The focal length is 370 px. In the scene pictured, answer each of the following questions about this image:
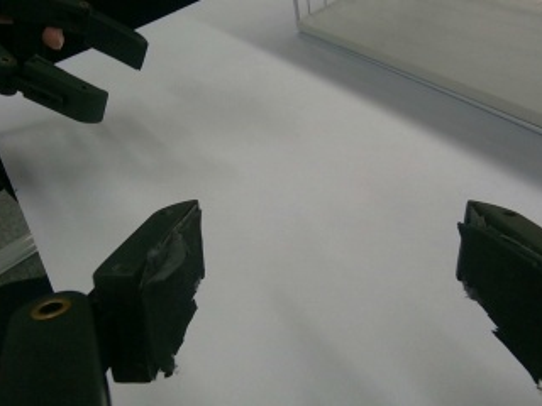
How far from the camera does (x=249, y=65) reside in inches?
14.57

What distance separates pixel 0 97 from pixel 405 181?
0.429 m

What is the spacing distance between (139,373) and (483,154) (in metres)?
0.250

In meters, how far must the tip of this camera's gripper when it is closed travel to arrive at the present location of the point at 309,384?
0.104

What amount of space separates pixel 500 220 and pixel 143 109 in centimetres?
33.5

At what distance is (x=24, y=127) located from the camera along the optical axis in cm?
37.0

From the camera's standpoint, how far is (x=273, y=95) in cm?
33.0

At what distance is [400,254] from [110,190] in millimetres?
217

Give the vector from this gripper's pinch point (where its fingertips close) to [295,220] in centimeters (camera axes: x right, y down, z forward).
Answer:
(-0.1, 0.5, 12.7)

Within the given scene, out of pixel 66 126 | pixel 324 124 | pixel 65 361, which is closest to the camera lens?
pixel 65 361

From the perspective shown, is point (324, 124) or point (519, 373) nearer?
point (519, 373)

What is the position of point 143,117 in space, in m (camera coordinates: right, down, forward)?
(-0.116, -0.078, 0.345)

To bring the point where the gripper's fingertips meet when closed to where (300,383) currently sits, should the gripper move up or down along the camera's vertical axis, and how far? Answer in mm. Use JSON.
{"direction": "down", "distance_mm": 81}

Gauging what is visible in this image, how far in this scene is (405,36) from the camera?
13.47 inches

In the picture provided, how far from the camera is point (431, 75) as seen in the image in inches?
11.44

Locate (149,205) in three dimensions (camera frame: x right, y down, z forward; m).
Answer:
(-0.087, 0.002, 0.272)

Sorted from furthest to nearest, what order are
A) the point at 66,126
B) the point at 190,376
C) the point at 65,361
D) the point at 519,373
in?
the point at 66,126, the point at 190,376, the point at 519,373, the point at 65,361

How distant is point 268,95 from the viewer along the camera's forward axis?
331mm

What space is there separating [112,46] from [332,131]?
0.168m

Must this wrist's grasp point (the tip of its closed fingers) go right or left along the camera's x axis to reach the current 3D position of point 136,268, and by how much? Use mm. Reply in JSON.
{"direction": "left", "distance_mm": 42}

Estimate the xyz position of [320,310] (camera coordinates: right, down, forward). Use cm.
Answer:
(2.7, 5.8, 19.9)

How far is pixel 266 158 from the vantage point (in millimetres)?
280

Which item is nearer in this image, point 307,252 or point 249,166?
point 307,252

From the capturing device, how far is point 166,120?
1.097ft

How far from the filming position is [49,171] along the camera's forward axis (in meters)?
0.320

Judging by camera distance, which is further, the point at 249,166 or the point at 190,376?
the point at 249,166

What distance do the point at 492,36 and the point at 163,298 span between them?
0.364 m
